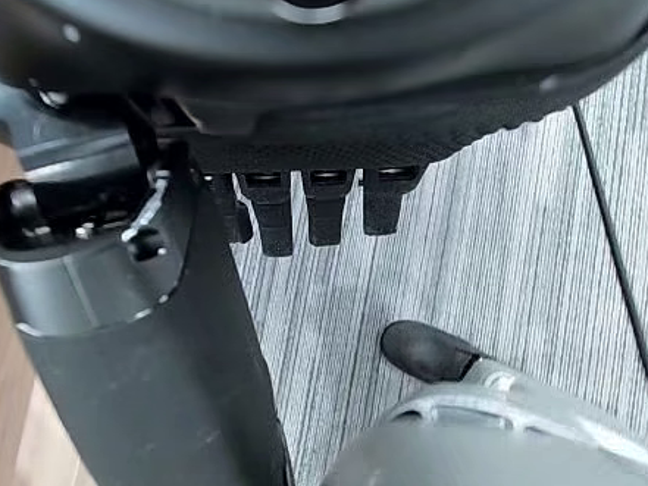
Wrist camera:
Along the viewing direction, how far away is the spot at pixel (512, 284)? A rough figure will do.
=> Roughly 57 centimetres
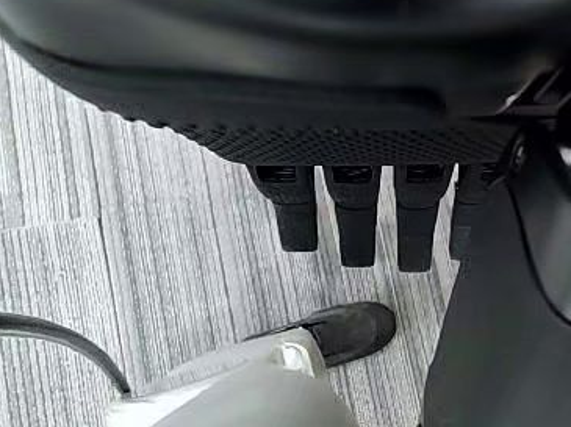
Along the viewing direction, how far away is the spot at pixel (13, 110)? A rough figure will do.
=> Roughly 63 centimetres
